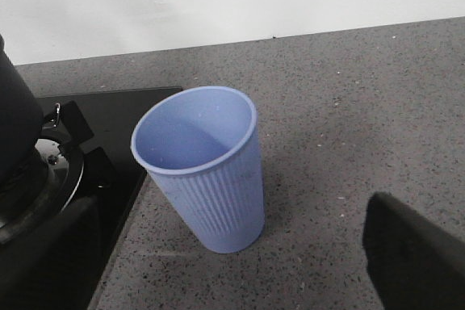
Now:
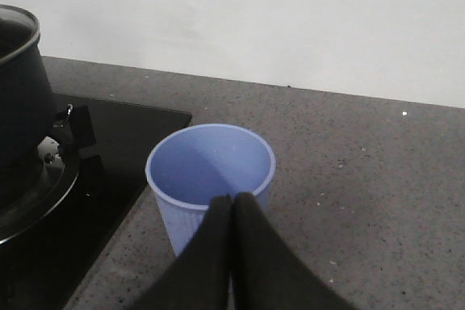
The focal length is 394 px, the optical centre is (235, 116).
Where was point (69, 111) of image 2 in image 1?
[57, 110]
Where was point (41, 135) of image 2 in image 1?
[33, 139]
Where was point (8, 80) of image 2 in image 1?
out of view
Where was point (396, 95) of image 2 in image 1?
[384, 20]
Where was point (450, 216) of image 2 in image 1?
[453, 128]
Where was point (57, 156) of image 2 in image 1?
[60, 156]
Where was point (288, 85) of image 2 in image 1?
[273, 37]
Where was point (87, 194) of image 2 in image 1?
[99, 186]
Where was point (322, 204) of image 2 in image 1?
[323, 145]
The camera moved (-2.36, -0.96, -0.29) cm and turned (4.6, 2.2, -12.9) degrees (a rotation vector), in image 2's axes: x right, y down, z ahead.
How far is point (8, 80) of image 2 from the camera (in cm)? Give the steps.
Match in image 1: out of view, so can't triangulate
Depth by eye ≈ 29.1 cm
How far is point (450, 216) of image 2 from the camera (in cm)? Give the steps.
Match in image 1: (453, 128)
Lens distortion: small
Corrected for the turn = (453, 128) rotated by (-4.6, -2.2, 12.9) degrees = (424, 205)
Parallax in x = 424 - 450 = -26 px
Pixels from centre = 424 - 235 = 189 px
Depth = (focal length · move right - pixels from centre · move ahead) / parallax = (394 · (-2.36) - 189 · (-0.29)) / (-26) = (-929.84 - (-54.81)) / (-26) = -875.03 / (-26) = 33.7 cm
